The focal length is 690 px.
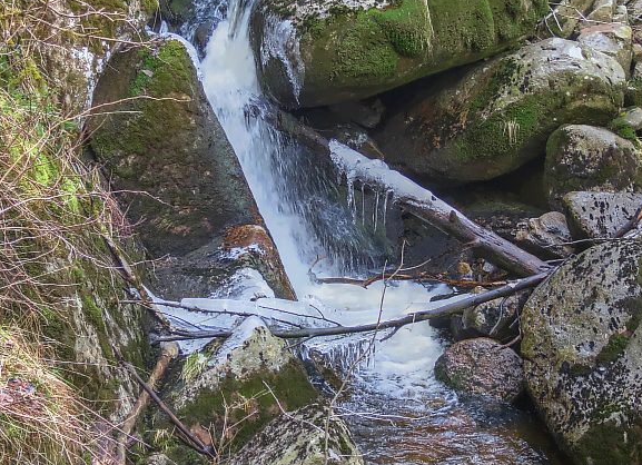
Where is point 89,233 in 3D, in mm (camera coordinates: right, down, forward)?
(-1167, 0, 3598)

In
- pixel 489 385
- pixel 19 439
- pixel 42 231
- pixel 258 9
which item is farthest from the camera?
pixel 258 9

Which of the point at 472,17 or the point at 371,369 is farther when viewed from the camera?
the point at 472,17

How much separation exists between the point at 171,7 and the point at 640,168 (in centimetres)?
439

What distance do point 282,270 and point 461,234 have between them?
1.43 m

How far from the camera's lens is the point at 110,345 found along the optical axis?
3461 mm

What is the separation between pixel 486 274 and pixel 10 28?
4.03m

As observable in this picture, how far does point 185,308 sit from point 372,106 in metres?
3.28

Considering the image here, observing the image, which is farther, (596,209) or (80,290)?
(596,209)

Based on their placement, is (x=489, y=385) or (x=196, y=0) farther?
(x=196, y=0)

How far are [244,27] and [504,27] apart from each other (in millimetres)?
2387

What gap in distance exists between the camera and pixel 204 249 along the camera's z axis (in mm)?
5250

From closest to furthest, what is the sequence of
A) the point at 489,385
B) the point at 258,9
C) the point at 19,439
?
the point at 19,439 < the point at 489,385 < the point at 258,9

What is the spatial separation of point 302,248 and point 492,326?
199 centimetres

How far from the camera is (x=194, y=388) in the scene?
3614 millimetres

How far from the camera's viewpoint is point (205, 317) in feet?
14.8

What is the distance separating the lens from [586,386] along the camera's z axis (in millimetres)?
3904

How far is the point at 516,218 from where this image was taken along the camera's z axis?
629cm

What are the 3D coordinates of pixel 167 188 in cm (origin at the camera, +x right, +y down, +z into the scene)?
(-112, -32, 516)

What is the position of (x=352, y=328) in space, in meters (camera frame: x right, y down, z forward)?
(0.20, 0.59, 4.31)

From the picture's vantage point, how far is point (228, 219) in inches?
212

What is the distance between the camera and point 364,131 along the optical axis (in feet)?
22.0

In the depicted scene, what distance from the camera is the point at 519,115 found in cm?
614
